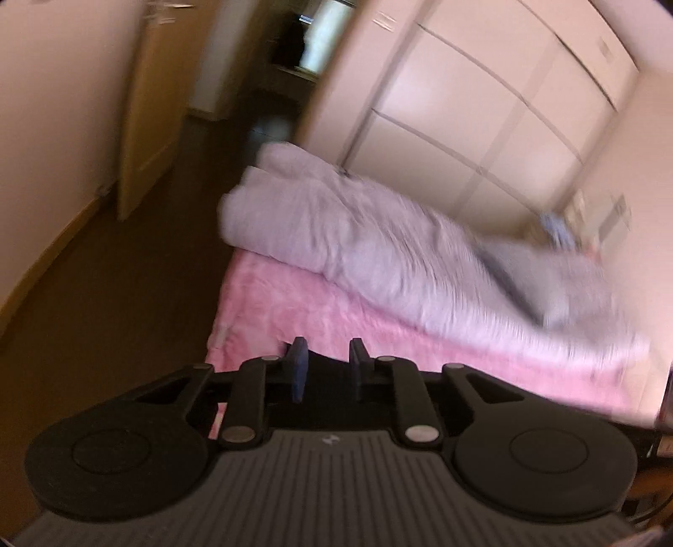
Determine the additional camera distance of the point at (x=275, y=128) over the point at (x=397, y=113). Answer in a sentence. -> In this image, the point at (x=275, y=128) is behind the point at (x=397, y=113) by roughly 131.9cm.
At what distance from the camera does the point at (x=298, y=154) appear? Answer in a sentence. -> The point at (x=298, y=154) appears at a camera distance of 94.1cm.
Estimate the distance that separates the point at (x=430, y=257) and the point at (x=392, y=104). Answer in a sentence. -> The distance of the point at (x=430, y=257) from the point at (x=392, y=104) is about 132.2cm.
